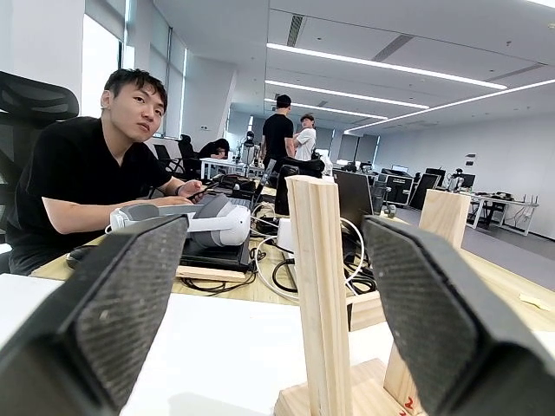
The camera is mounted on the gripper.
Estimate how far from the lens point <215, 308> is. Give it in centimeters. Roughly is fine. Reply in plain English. From where the picture was taken, point <215, 308> is about 41cm away.
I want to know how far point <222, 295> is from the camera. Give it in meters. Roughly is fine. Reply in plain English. Point <222, 295> is at a depth of 0.46m.
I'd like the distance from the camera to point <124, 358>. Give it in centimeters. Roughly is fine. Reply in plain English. In camera coordinates, point <124, 358> has a depth of 6cm.
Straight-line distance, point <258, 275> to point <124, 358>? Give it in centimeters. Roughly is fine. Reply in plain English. distance from point <258, 275> to point <124, 358> is roughly 49cm
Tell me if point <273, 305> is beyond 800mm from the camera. no
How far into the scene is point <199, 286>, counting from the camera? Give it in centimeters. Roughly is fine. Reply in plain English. The estimated depth of point <199, 286> from the camera is 47cm.
